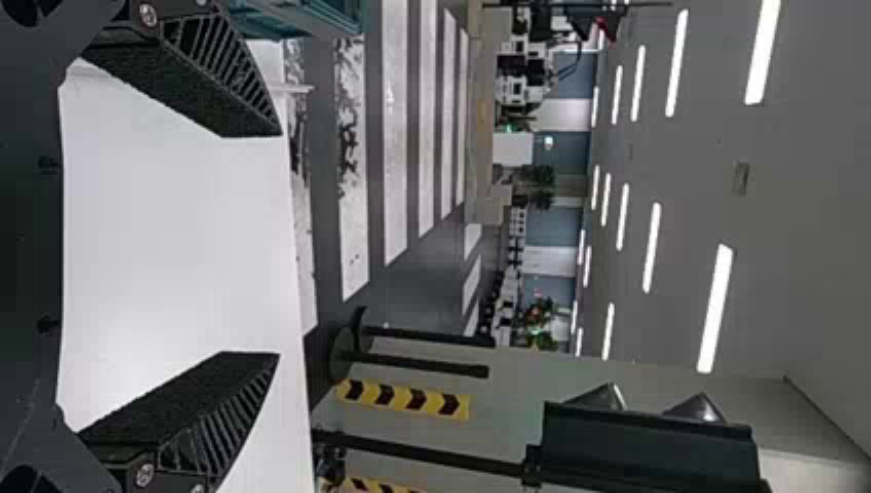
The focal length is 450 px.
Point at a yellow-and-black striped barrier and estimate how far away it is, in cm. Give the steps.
Location: (395, 397)
Edges: (337, 390), (469, 408)
Size in the image = sqrt((469 - 337)^2 + (408 - 390)^2) = 133 px
Actual size ≈ 78.4 cm
Depth = focal length * actual size / size in the image = 450 * 78.4 / 133 = 265.3 cm
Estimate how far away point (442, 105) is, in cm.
476.9
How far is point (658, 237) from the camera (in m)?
5.911
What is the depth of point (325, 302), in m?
2.422
